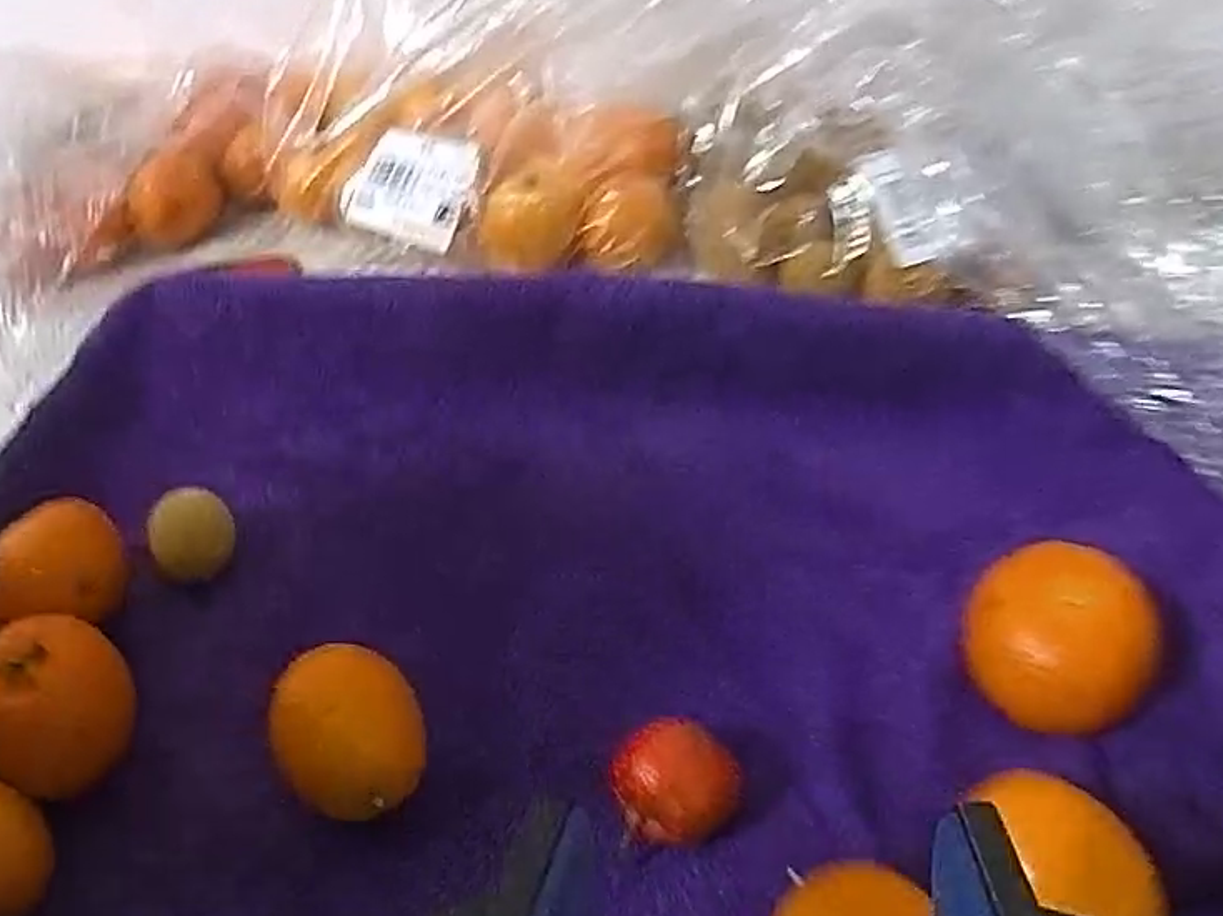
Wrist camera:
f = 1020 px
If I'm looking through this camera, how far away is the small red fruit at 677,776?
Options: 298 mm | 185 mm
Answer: 185 mm
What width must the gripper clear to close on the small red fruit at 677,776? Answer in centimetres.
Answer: 2.3 cm.
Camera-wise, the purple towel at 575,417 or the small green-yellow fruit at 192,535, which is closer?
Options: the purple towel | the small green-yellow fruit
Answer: the small green-yellow fruit
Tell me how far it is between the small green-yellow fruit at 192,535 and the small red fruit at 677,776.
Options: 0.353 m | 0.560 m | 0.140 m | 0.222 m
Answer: 0.140 m
